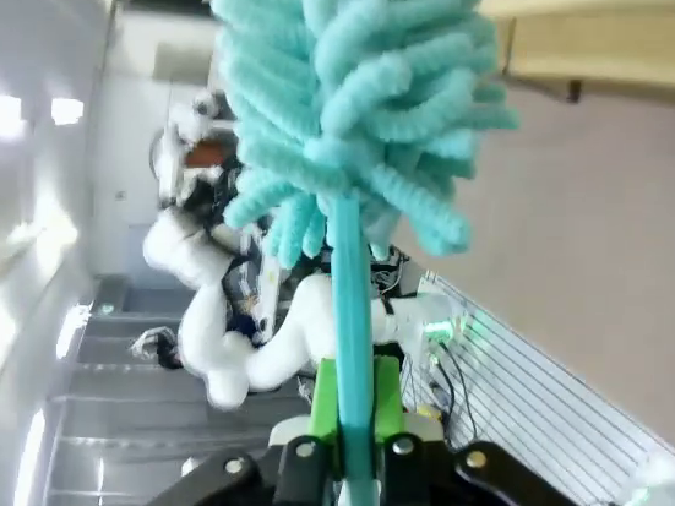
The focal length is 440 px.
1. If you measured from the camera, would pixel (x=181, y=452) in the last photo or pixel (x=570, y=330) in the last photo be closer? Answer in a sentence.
The nearer one is pixel (x=570, y=330) in the last photo.
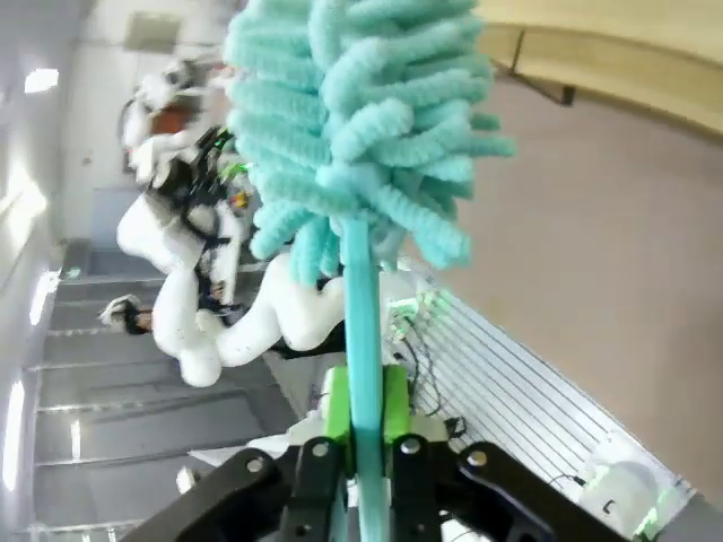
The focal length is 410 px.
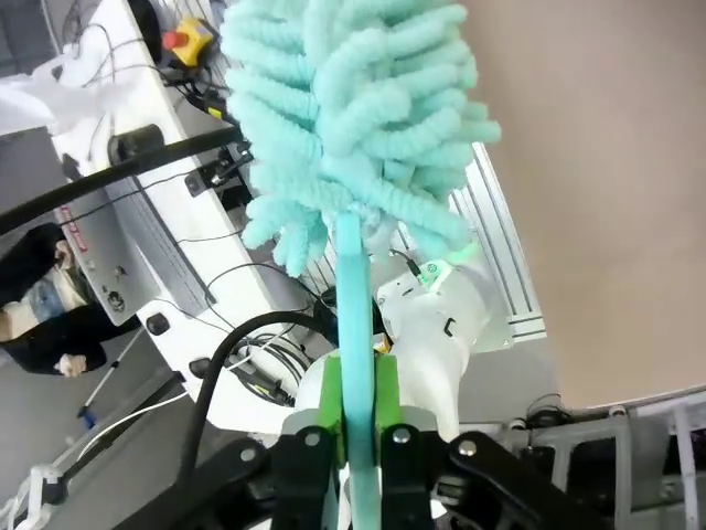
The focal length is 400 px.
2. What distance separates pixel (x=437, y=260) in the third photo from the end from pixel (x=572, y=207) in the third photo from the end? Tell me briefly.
approx 39.2 cm
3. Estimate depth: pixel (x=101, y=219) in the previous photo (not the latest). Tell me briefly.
Around 546.6 cm.
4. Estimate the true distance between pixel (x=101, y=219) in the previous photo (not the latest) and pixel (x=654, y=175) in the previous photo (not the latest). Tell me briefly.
About 678.2 cm apart.
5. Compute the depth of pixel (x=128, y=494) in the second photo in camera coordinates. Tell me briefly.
About 275.0 cm.
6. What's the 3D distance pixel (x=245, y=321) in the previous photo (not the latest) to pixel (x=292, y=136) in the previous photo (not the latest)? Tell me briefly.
Estimated: 98.1 cm.
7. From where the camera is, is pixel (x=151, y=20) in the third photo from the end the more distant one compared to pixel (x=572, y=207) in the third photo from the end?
Yes
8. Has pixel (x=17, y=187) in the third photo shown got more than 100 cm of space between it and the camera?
Yes
